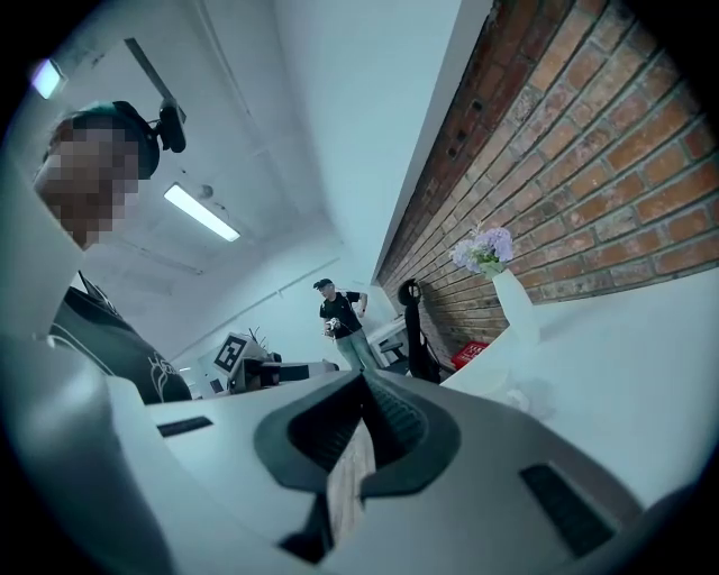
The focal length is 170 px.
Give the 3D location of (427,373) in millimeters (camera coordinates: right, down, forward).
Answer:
(471, 626, 1088)

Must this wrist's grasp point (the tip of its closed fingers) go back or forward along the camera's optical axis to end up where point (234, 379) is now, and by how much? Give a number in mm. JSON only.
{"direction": "forward", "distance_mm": 71}

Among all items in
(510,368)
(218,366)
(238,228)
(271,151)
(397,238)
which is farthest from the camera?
(238,228)

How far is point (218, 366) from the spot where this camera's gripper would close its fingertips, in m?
0.228

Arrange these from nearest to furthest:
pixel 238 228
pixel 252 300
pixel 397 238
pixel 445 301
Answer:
pixel 445 301 < pixel 397 238 < pixel 238 228 < pixel 252 300

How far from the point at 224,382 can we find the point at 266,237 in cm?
301.5

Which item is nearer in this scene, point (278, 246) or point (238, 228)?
point (238, 228)

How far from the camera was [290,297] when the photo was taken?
284.4 centimetres

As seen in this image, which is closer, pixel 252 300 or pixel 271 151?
pixel 271 151

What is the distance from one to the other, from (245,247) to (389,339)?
3098 mm

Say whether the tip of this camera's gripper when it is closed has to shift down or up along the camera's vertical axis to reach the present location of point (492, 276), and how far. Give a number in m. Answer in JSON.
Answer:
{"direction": "up", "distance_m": 0.076}

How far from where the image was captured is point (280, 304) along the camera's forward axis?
2.807 m

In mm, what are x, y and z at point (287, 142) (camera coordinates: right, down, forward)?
(-868, -1680, 1523)

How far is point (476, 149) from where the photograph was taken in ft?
1.278

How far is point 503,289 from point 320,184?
8.256 ft

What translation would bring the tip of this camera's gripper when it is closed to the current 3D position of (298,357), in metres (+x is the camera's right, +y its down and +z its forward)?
(-1.073, 1.171, 2.555)

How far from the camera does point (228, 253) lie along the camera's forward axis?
2848 mm

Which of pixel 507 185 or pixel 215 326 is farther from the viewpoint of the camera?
pixel 215 326

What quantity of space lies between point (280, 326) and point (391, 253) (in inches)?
90.08

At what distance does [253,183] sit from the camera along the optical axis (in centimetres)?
183.0

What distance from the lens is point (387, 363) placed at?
1830 millimetres

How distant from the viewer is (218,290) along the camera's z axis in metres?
2.742

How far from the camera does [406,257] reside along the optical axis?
1350mm

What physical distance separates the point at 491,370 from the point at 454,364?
68.5 cm

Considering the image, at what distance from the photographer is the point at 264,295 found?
2.808 metres

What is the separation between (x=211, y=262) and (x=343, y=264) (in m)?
2.744

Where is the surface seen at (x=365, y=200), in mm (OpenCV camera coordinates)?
(28, -595, 1100)
